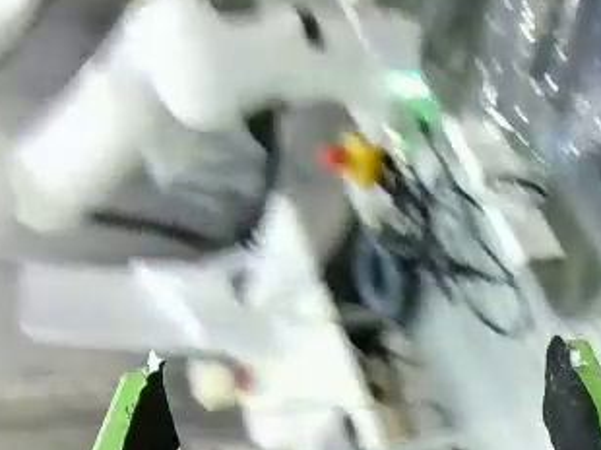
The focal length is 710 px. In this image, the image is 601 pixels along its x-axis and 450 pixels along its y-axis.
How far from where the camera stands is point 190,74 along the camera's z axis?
764 millimetres

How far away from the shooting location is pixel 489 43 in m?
0.502

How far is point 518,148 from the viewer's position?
505 millimetres

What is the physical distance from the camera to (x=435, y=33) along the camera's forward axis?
0.494m

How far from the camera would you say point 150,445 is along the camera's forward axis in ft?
0.425

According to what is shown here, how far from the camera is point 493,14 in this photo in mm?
489

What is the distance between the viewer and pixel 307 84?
0.836m
